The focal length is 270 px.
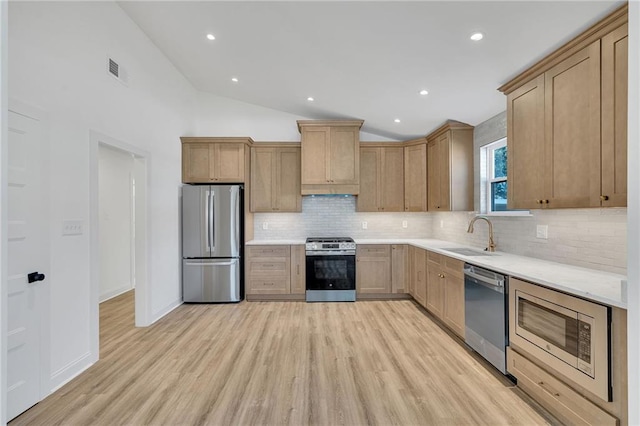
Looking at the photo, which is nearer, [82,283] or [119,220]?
[82,283]

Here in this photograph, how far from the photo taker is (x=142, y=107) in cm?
318

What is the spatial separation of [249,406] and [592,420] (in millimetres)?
2065

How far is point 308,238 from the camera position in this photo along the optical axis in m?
4.53

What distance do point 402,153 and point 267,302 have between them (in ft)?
10.8

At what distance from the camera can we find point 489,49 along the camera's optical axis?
212 centimetres

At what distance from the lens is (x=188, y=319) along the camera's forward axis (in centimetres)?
345

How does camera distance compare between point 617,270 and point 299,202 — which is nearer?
point 617,270

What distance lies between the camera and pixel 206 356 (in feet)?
8.39

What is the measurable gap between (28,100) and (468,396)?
382cm

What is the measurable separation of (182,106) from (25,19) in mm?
2363

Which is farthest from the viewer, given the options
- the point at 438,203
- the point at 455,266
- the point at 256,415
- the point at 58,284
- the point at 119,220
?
the point at 119,220

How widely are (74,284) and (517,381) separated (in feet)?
12.0

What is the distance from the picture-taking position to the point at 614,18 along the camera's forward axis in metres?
1.55

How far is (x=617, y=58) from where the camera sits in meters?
1.56

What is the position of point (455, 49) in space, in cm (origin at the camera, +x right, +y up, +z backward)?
(112, 136, -222)

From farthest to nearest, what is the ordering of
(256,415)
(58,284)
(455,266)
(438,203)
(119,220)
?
(119,220)
(438,203)
(455,266)
(58,284)
(256,415)

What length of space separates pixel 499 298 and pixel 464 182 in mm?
1870

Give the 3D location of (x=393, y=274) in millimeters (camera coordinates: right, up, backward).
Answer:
(1148, -960, -4176)

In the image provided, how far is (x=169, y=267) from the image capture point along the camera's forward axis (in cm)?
371

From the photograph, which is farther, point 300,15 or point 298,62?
point 298,62

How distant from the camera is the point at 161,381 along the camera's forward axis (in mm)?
2170

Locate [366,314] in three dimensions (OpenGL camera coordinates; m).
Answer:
(0.63, -1.37, -3.61)
